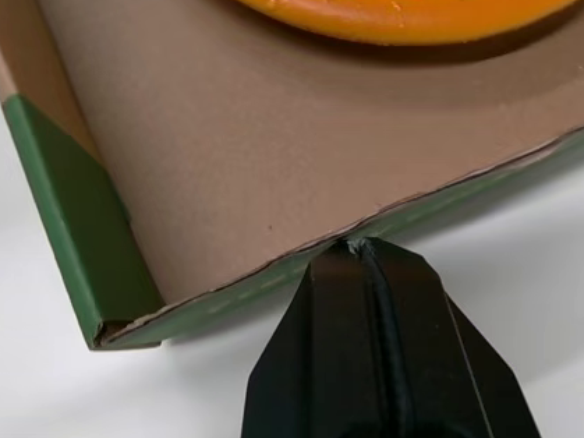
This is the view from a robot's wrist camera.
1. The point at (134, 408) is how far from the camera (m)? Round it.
The point at (134, 408) sits about 0.13 metres away.
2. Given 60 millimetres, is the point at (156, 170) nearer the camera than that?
no
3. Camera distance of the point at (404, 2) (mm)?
135 millimetres from the camera.
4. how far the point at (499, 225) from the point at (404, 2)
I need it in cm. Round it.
About 6 centimetres apart.
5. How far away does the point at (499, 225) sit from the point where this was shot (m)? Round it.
It's roughly 0.14 metres from the lens.
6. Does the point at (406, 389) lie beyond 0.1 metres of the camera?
no
